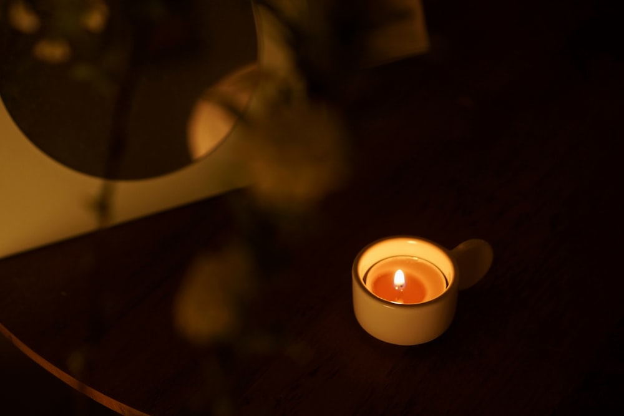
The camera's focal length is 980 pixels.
Q: I'd like to know the distance between the candle holder rim at (405,304) and the white ceramic candle holder at (423,312). (in meters)
A: Roughly 0.009 meters.
Q: Between the lit candle at (405,280) and the candle holder handle at (472,261), how far is it in meters?
A: That's roughly 0.035 meters.
Q: What depth would a depth sensor at the camera report for the lit candle in meters?
A: The depth is 0.488 meters.
Q: the depth at the candle holder handle in meters?
A: 0.490 meters.
Q: distance from camera to the white ceramic candle holder in meters?
A: The camera is 0.459 meters from the white ceramic candle holder.
Q: depth from camera for the point at (67,299)
(in meters)
A: I'd say 0.517 meters.
Q: Tell me the distance between the point at (98,100) and the point at (491,348). (in meters)
A: It's about 0.243 meters.
Q: Give the depth of the candle holder rim relative to the camera. (in meters)
A: I'd say 0.462 meters.
